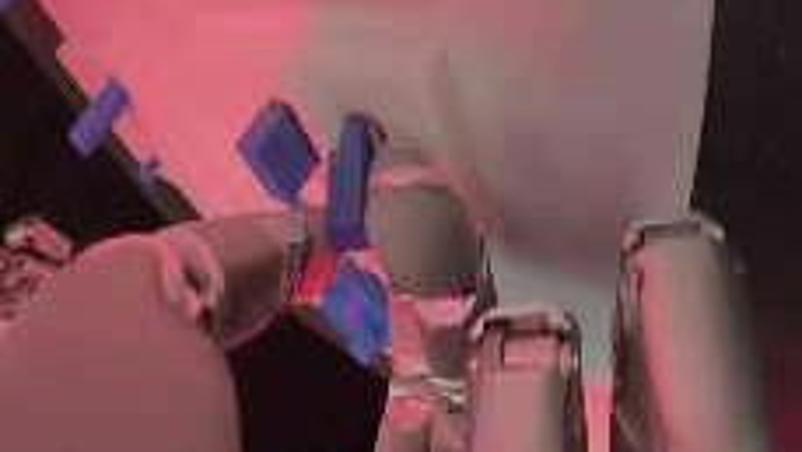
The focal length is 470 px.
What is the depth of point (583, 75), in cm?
7.3
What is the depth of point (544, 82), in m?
0.080
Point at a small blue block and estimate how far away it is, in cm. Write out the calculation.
Pixel: (274, 148)
Endpoints: (253, 172), (305, 137)
Size in pixels = √((305 − 253)² + (172 − 137)²) = 63 px
True size ≈ 1.8 cm
Depth = focal length × true size ÷ size in pixels = 470 × 1.8 ÷ 63 = 13.4 cm
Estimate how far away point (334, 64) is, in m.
0.113
